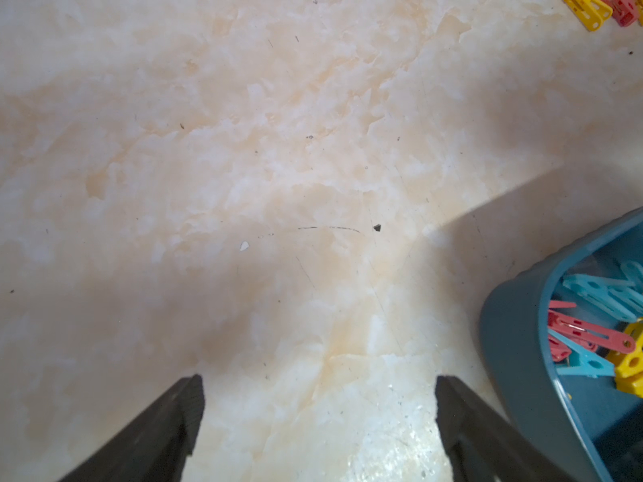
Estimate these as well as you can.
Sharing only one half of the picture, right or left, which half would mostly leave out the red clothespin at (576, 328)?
Left.
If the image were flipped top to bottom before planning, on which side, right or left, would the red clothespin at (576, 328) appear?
Right.
